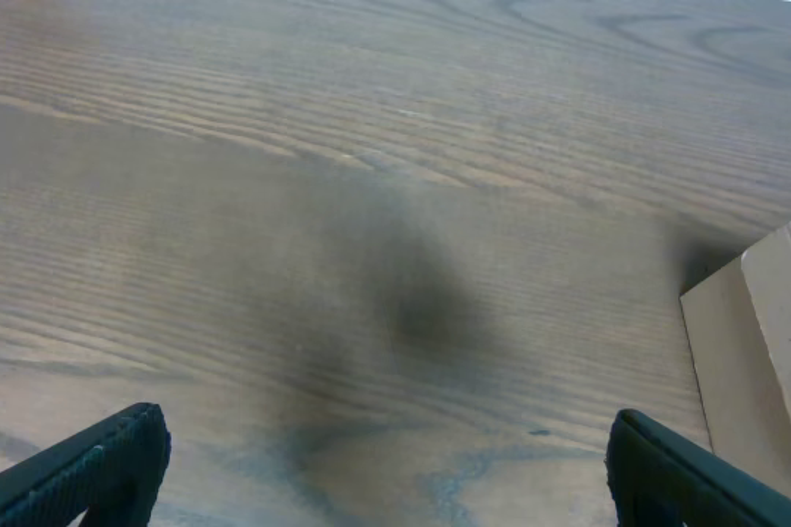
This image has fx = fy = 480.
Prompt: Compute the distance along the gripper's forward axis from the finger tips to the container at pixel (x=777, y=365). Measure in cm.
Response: 13 cm

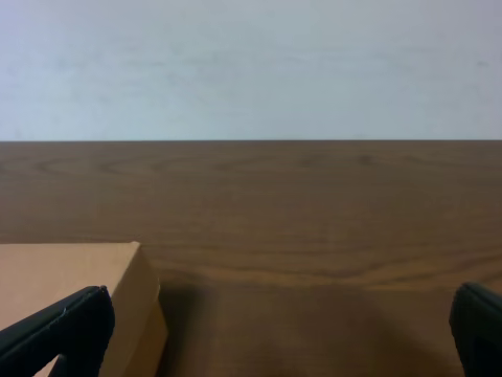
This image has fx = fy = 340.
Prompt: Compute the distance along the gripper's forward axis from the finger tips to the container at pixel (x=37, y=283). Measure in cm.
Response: 8 cm

